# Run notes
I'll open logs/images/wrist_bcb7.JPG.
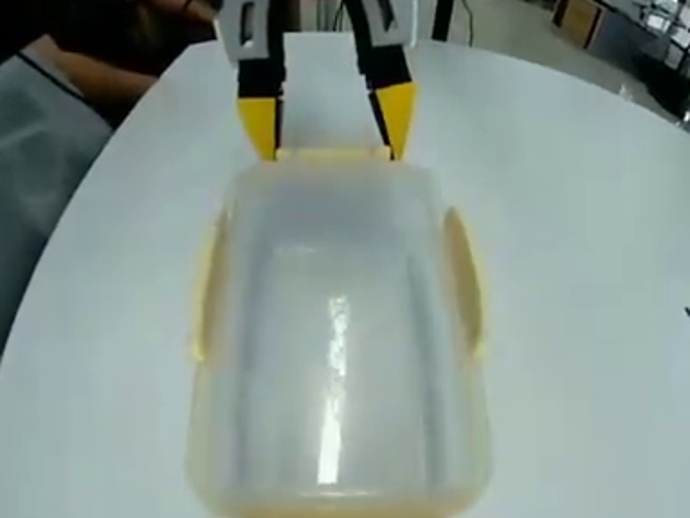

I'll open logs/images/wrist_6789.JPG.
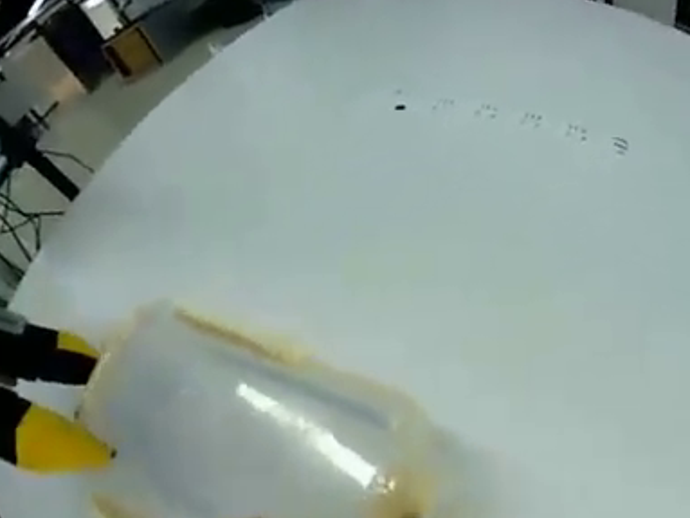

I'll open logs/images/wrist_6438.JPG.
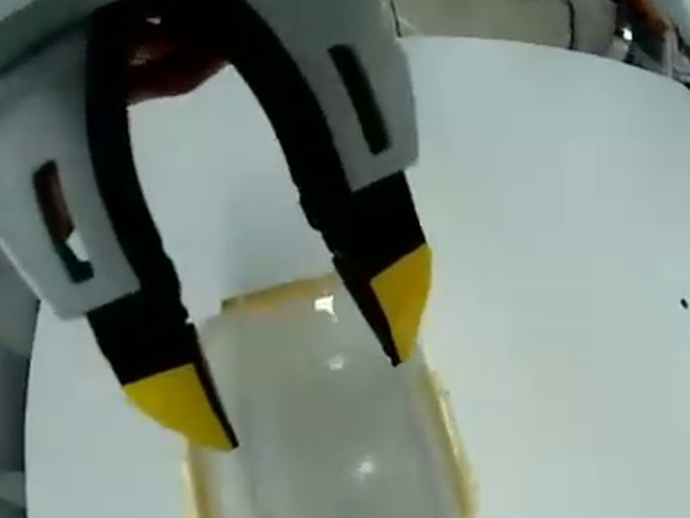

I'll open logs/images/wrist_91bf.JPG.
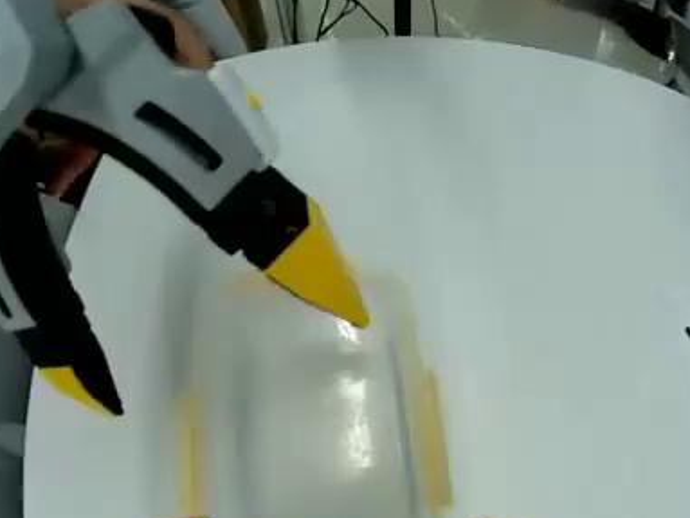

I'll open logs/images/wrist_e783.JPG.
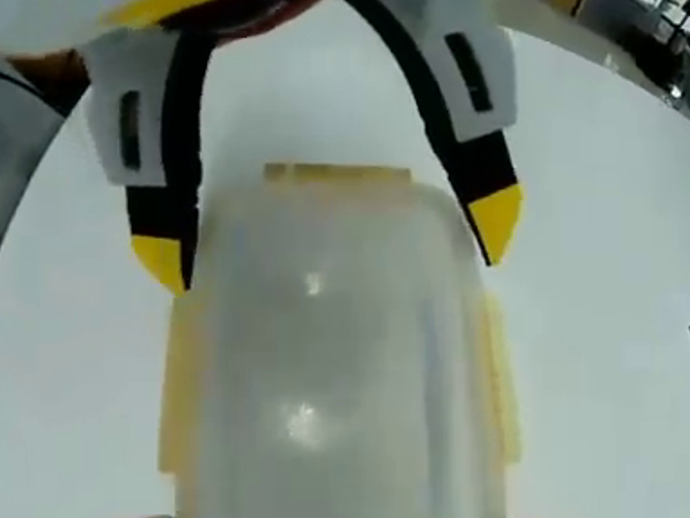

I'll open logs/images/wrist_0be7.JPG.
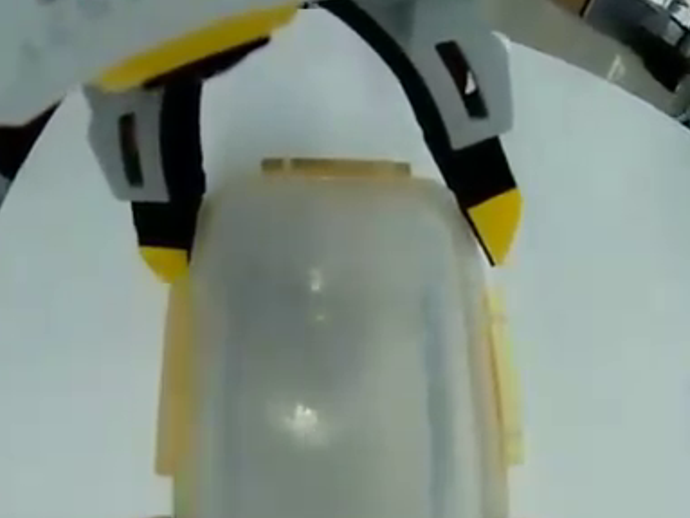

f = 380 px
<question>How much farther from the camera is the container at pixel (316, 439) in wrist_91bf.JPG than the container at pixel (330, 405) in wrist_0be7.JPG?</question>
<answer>62 mm</answer>
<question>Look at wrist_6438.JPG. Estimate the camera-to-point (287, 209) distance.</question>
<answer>306 mm</answer>
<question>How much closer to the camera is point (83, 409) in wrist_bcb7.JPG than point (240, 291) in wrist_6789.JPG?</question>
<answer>90 mm</answer>
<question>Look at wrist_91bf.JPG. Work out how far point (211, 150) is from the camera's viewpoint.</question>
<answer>89 mm</answer>
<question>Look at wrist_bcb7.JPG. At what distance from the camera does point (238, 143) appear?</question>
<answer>332 mm</answer>
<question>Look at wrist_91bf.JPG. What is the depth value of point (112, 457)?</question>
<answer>203 mm</answer>
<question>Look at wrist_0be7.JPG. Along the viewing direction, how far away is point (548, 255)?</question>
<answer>236 mm</answer>
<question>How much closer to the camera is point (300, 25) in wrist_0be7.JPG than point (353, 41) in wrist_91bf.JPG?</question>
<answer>135 mm</answer>
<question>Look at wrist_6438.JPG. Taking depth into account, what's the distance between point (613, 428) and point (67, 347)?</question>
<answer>424 mm</answer>
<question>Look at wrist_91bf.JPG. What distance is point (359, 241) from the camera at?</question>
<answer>286 mm</answer>
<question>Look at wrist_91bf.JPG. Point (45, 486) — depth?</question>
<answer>188 mm</answer>
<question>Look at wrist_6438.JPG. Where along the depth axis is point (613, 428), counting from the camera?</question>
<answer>187 mm</answer>
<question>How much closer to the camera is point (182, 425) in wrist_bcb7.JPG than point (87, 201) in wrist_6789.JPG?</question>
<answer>309 mm</answer>
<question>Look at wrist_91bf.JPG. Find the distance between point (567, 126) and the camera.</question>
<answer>373 mm</answer>
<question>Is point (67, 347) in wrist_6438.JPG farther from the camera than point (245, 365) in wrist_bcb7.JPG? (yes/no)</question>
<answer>yes</answer>
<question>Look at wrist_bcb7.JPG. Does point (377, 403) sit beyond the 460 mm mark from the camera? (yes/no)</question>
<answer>no</answer>
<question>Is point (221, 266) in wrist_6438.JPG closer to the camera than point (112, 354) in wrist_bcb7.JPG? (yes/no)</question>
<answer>no</answer>
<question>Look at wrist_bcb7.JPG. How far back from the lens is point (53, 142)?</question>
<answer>310 mm</answer>
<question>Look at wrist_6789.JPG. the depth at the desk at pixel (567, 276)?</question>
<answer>206 mm</answer>
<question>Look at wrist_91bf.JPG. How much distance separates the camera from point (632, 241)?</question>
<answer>279 mm</answer>
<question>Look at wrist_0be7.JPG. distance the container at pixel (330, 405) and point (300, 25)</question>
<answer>407 mm</answer>
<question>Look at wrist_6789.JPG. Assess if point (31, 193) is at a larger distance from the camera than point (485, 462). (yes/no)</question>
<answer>yes</answer>
